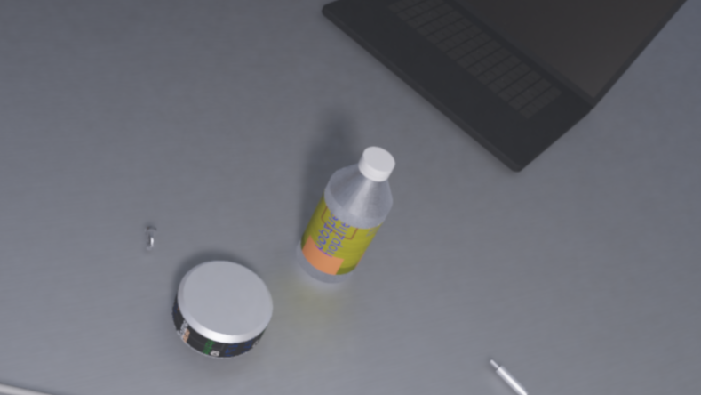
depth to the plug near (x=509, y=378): 30 in
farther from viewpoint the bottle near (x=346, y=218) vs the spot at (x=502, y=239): the spot at (x=502, y=239)
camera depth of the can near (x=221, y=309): 27 in
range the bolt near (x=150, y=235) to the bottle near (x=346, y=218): 7 in
